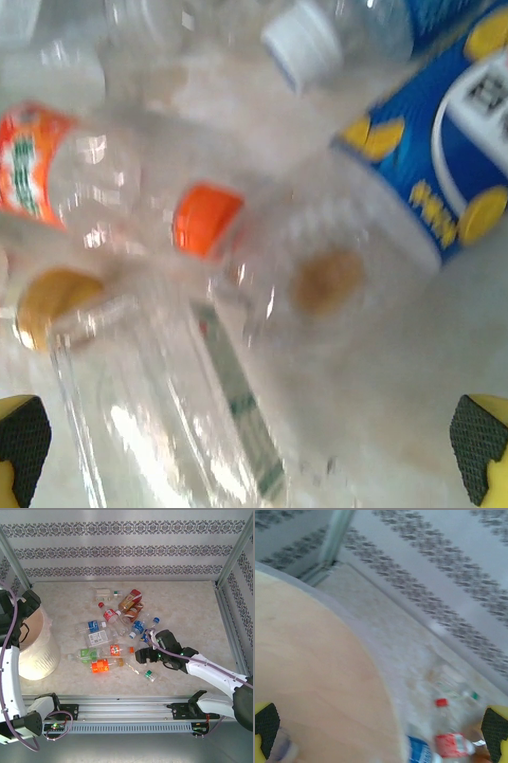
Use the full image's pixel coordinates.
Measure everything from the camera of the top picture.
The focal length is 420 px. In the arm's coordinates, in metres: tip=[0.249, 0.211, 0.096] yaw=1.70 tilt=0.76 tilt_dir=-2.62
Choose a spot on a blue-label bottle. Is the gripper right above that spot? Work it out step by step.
Blue-label bottle: pixel (481, 139)
Where the gripper would land: (320, 390)
Gap right in the image ~ 0.060 m
Gap up in the image ~ 0.071 m
Image right, in the arm's axes = (cos(yaw), sin(yaw)) = (cos(1.70), sin(1.70)) = (-0.129, 0.992)
Image up, in the arm's axes = (-sin(yaw), cos(yaw)) = (-0.992, -0.129)
Move = gap right * image right + gap up * image up = 0.060 * (-0.129, 0.992) + 0.071 * (-0.992, -0.129) = (-0.078, 0.050) m
Target = tip + move = (0.249, 0.211) + (-0.078, 0.050) = (0.171, 0.261) m
Distance to move = sqrt((-0.078)**2 + 0.050**2) = 0.093 m
Lined up (within 0.02 m)? 0.093 >= 0.02, so no
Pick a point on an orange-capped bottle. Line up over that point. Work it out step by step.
Orange-capped bottle: pixel (208, 219)
Where the gripper would land: (320, 390)
Gap right in the image ~ -0.033 m
Gap up in the image ~ 0.065 m
Image right, in the arm's axes = (cos(yaw), sin(yaw)) = (cos(1.70), sin(1.70)) = (-0.129, 0.992)
Image up, in the arm's axes = (-sin(yaw), cos(yaw)) = (-0.992, -0.129)
Move = gap right * image right + gap up * image up = -0.033 * (-0.129, 0.992) + 0.065 * (-0.992, -0.129) = (-0.060, -0.041) m
Target = tip + move = (0.249, 0.211) + (-0.060, -0.041) = (0.189, 0.170) m
Distance to move = sqrt((-0.060)**2 + (-0.041)**2) = 0.073 m
Lined up before the move (within 0.02 m)? 0.073 >= 0.02, so no
